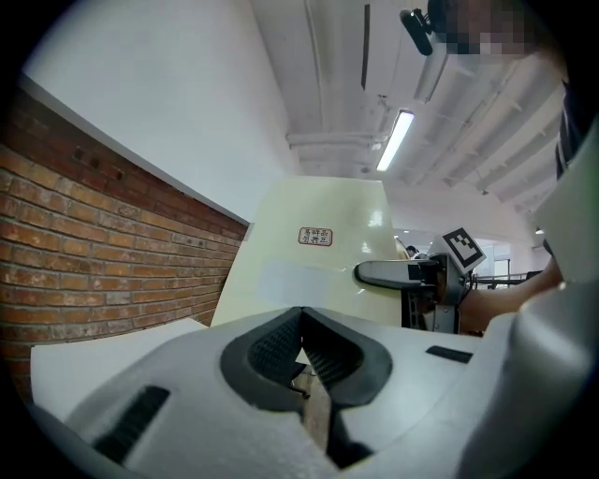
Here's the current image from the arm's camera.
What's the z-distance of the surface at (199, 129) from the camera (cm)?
Depth: 49.1 centimeters.

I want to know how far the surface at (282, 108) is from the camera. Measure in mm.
I'd estimate 1419 millimeters.

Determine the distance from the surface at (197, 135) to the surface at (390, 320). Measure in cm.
Straight line: 90.7 centimeters.

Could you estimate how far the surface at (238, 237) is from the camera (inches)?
Its depth is about 45.9 inches.

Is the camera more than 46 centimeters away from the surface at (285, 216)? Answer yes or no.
No

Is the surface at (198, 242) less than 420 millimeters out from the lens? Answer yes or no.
No

